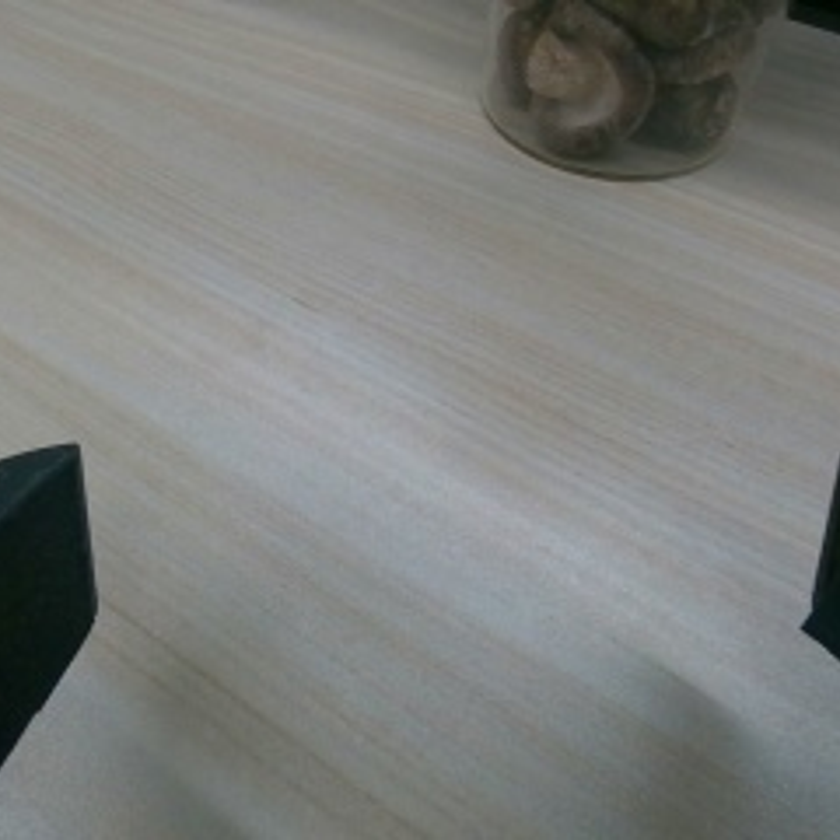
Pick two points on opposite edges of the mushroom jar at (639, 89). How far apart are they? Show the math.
True span ≈ 5.8 cm
Edge pixels: (488, 89), (747, 89)
Apparent span = 747 − 488 = 259 px
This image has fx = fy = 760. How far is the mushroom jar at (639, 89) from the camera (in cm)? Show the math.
Depth = focal length × true span / apparent span = 760 × 5.8 / 259 = 17.0 cm
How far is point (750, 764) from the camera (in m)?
0.103
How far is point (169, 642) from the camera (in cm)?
11.1
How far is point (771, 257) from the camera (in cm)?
16.4
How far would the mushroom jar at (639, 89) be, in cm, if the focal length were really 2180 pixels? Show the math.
Depth = focal length × true span / apparent span = 2180 × 5.8 / 259 = 48.8 cm
